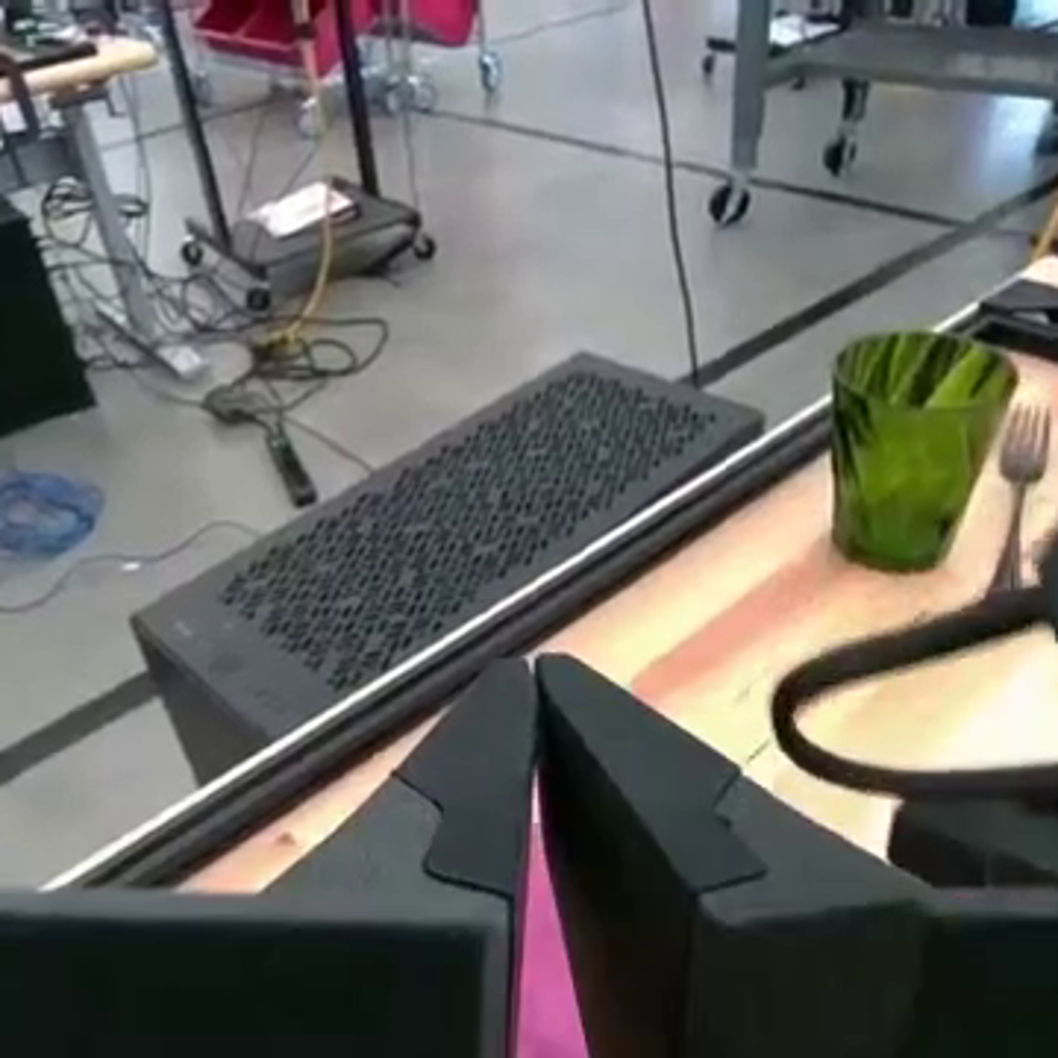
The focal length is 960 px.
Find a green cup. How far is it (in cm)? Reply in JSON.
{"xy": [924, 383], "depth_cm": 53.5}
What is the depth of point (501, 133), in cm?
397.5
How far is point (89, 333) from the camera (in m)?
2.73
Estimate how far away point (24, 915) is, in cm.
3.4
